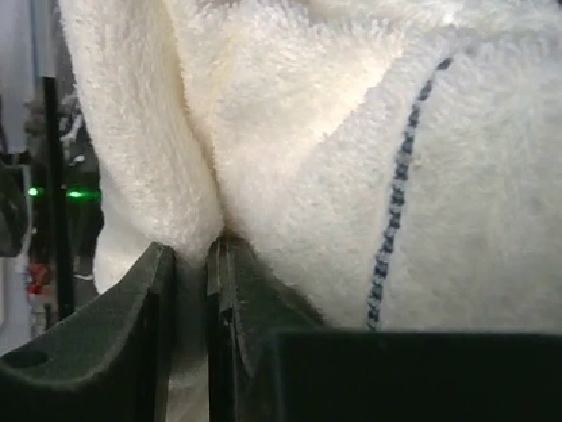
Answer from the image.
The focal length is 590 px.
How far away does the white towel at (489, 160) sit from the point where this was shot?
8.0 cm.

Can you tell how far the spot at pixel (256, 58) is from the camera?
11.9 cm.

Please compute the straight-line distance between the white towel at (489, 160) and the spot at pixel (430, 91).
1.3 cm.

For the spot at pixel (430, 91) and the spot at pixel (31, 57), which is farther from the camera?
The spot at pixel (31, 57).

